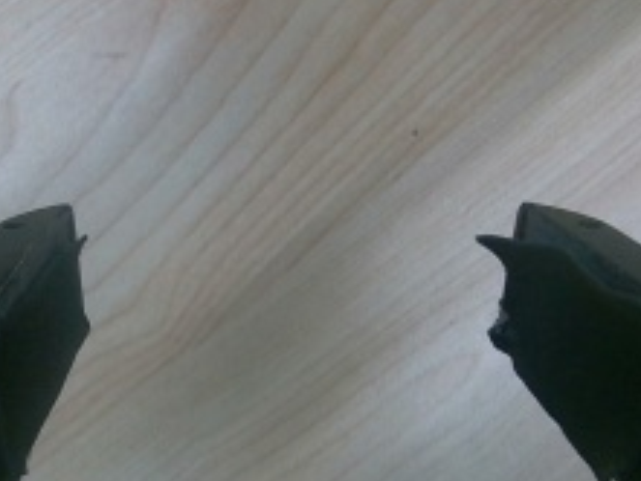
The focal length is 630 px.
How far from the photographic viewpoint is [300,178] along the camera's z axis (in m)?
0.167

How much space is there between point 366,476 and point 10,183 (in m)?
0.121

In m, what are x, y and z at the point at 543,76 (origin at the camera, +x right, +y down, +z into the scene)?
(0.059, -0.044, 0.176)

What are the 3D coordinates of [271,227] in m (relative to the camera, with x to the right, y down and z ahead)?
(-0.013, -0.003, 0.165)

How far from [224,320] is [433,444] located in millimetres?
62

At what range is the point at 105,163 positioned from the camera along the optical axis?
163 mm

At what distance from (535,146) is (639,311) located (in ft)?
0.333

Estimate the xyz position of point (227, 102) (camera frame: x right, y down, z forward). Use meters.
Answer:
(-0.025, -0.037, 0.168)

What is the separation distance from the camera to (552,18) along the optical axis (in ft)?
0.584

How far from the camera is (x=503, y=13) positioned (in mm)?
177

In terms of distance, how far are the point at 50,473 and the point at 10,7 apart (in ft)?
0.412

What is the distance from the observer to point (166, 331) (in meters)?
0.160

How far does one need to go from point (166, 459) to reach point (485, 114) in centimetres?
12.3

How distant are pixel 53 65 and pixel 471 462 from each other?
0.498 ft

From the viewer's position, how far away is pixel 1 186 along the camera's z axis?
6.29 inches

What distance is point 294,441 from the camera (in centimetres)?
16.0

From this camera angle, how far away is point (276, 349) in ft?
0.532

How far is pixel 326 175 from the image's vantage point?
0.168m
